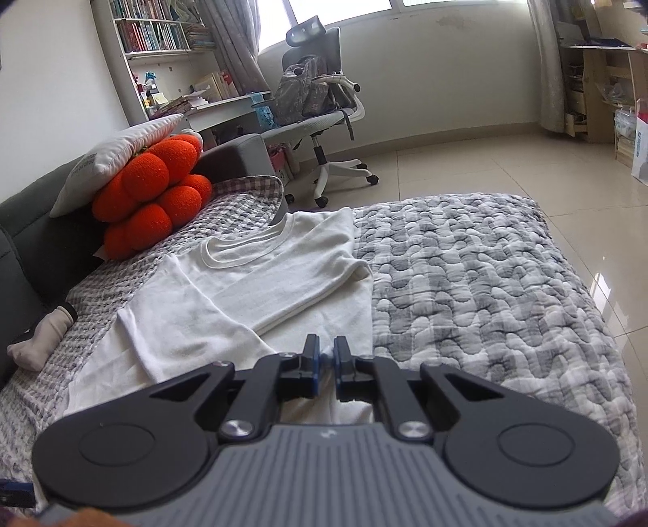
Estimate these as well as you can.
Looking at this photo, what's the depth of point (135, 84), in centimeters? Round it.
110 centimeters
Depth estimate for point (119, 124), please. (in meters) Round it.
1.14 meters
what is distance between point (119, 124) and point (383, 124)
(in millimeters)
1737 millimeters
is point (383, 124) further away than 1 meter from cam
yes
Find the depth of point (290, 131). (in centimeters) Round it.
137 centimeters
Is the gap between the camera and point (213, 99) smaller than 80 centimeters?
no
